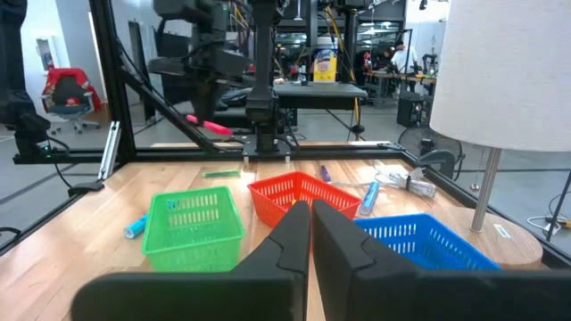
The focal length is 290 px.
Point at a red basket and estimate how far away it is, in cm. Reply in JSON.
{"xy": [298, 186], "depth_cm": 52.2}
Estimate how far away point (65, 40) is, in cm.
478.0
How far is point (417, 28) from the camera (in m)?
4.762
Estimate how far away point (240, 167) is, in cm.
71.5
